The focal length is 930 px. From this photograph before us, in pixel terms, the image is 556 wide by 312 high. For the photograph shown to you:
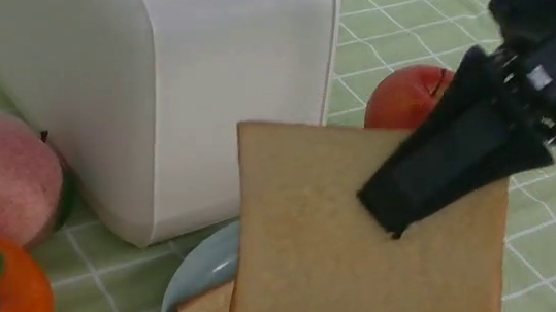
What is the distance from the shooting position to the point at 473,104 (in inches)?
14.14

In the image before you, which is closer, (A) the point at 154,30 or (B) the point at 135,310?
(A) the point at 154,30

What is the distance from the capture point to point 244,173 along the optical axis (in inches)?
15.63

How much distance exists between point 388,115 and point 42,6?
21.5 centimetres

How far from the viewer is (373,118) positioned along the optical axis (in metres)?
0.60

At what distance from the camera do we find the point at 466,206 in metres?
0.38

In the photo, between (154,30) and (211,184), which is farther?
(211,184)

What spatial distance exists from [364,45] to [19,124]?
0.33 m

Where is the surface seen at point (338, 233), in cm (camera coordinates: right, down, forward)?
(2.6, 3.3, 39.1)

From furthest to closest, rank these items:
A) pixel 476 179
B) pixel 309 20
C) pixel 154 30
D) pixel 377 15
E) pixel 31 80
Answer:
pixel 377 15 > pixel 31 80 > pixel 309 20 > pixel 154 30 > pixel 476 179

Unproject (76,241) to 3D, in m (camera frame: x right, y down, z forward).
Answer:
(-0.113, 0.048, 0.537)

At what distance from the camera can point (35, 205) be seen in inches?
19.04

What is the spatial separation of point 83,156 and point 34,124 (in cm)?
6.4

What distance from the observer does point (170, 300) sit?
0.49 meters

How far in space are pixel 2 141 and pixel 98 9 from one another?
0.292 ft

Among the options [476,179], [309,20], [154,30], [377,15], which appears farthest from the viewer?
[377,15]

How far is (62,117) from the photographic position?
51.9 cm

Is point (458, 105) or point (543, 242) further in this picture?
point (543, 242)

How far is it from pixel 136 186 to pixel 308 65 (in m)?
0.11

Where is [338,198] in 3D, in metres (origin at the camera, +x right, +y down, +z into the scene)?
(0.026, 0.018, 0.390)

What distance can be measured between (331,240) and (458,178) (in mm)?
62

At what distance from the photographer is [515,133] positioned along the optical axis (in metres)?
0.35

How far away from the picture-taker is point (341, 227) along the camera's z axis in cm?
39.1
